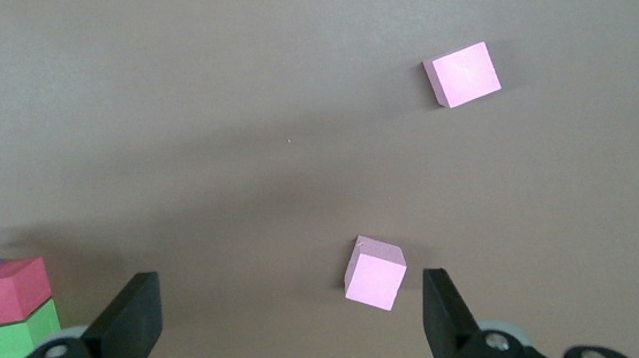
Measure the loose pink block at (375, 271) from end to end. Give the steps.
Actual span ≈ 8.0 cm
Edges: (364, 304), (385, 243)
Apparent span = √((385 - 364)² + (304 - 243)²) = 65 px
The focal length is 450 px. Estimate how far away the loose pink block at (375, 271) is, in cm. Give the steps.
Depth = focal length × actual span / apparent span = 450 × 8.0 / 65 = 55.4 cm
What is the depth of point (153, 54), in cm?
58.2
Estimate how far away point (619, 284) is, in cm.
59.2
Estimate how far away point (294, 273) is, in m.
0.609
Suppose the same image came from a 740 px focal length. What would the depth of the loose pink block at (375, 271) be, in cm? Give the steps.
Depth = focal length × actual span / apparent span = 740 × 8.0 / 65 = 91.1 cm
